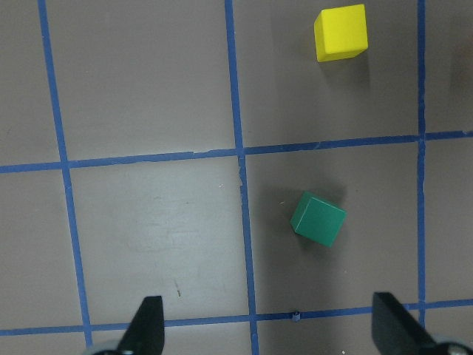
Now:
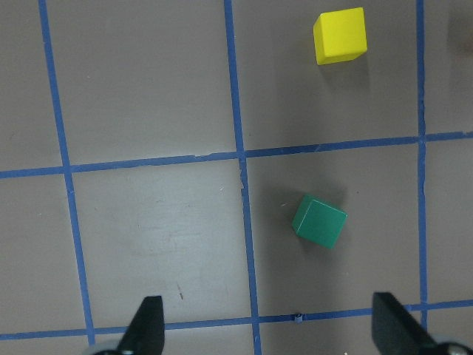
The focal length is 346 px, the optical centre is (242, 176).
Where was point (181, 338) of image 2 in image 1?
[179, 335]
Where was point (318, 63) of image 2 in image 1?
[319, 60]
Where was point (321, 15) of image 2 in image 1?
[322, 11]
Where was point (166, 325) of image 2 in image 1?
[165, 323]
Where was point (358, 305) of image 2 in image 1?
[357, 303]
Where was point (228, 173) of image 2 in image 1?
[226, 170]
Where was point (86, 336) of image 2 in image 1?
[83, 333]
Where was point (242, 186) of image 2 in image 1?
[240, 183]
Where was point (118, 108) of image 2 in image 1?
[117, 103]
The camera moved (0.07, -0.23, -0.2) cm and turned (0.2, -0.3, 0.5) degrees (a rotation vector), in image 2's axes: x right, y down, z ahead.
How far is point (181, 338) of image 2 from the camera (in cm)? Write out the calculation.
In image 1: (179, 335)
Lens distortion: small
Without the rotation = (179, 335) rotated by (-0.2, 0.3, -0.5) degrees = (182, 337)
Disparity in x = 182 − 181 = 1 px, too small to triangulate
Depth ≈ 51.1 cm
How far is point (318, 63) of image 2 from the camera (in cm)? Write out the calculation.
In image 1: (319, 60)
Lens distortion: small
Without the rotation = (319, 60) rotated by (-0.2, 0.3, -0.5) degrees = (320, 61)
Disparity in x = 320 − 318 = 2 px, too small to triangulate
Depth ≈ 43.5 cm
